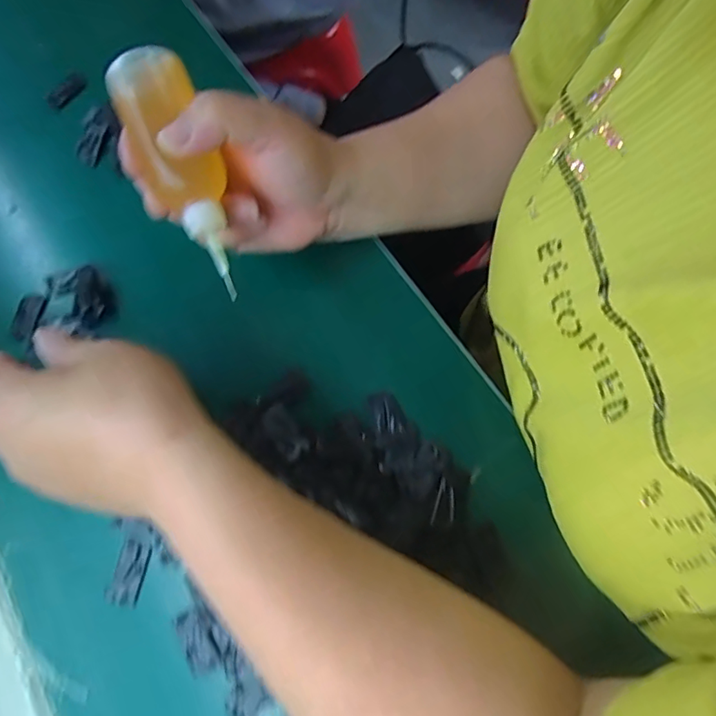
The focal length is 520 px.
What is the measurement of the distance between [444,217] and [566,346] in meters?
0.163

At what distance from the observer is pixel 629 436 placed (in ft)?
0.599

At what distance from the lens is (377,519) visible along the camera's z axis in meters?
0.288

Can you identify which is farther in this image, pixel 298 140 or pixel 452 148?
pixel 452 148

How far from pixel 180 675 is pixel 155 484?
135 millimetres

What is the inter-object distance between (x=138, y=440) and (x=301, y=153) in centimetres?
16.3

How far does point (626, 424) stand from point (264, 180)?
0.206 meters

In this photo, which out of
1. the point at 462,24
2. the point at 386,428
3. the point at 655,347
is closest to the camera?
the point at 655,347

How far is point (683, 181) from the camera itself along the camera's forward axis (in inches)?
7.58

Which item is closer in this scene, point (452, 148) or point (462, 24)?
point (452, 148)

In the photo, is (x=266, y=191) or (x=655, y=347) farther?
(x=266, y=191)

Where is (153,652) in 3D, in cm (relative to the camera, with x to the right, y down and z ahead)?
(-11.0, 15.8, 27.7)

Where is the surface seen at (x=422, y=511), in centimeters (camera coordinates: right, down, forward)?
(3.6, 8.5, 28.6)

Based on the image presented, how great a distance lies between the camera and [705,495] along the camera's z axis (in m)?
0.160

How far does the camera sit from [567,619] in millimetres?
266

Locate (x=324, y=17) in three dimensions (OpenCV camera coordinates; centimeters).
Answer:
(-4.7, -47.4, 71.9)

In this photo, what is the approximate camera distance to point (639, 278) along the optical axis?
19.3 cm

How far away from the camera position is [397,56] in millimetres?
697

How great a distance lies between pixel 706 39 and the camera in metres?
0.180

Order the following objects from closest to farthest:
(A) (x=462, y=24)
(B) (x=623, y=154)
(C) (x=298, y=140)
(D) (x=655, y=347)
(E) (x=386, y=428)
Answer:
(D) (x=655, y=347)
(B) (x=623, y=154)
(C) (x=298, y=140)
(E) (x=386, y=428)
(A) (x=462, y=24)

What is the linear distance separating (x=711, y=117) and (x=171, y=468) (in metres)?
0.241

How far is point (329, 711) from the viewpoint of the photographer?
0.175 metres

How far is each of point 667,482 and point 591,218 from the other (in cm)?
11.1
